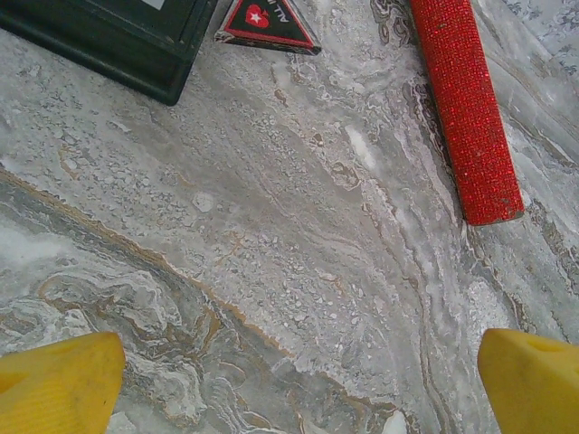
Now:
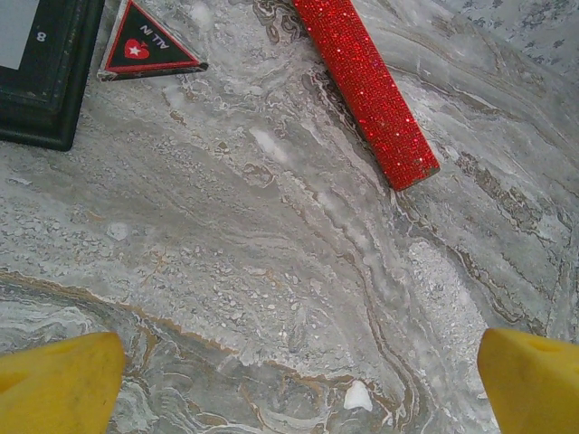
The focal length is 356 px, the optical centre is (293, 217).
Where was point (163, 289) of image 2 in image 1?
[235, 274]
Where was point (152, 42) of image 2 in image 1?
[273, 12]
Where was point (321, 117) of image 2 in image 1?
[413, 131]
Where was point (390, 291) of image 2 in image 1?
[444, 326]
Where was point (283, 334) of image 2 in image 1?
[339, 347]
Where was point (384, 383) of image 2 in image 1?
[422, 419]
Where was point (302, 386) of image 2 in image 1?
[347, 405]
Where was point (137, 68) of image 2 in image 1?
[253, 35]
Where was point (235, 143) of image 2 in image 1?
[330, 137]
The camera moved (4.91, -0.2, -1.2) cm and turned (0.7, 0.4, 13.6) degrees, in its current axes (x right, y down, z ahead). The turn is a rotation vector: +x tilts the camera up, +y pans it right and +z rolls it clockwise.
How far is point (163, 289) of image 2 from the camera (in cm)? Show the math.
In image 1: (235, 274)
Lens distortion: small
With the camera's turn undone = (235, 274) rotated by (-0.7, -0.4, -13.6) degrees = (248, 291)
Shift in x = 248 - 163 = 85 px
Pixels from centre = 248 - 293 = -45 px
Depth = (focal length * move right - pixels from centre * move ahead) / shift = (356 * 4.91 - (-45) * (-1.2)) / 85 = (1747.96 - 54) / 85 = 1693.96 / 85 = 19.9 cm
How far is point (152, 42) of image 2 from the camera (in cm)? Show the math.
In image 1: (273, 12)
Lens distortion: small
With the camera's turn undone = (273, 12) rotated by (-0.7, -0.4, -13.6) degrees = (224, 28)
Shift in x = 224 - 152 = 72 px
Pixels from centre = 224 - 293 = -69 px
Depth = (focal length * move right - pixels from centre * move ahead) / shift = (356 * 4.91 - (-69) * (-1.2)) / 72 = (1747.96 - 82.8) / 72 = 1665.16 / 72 = 23.1 cm
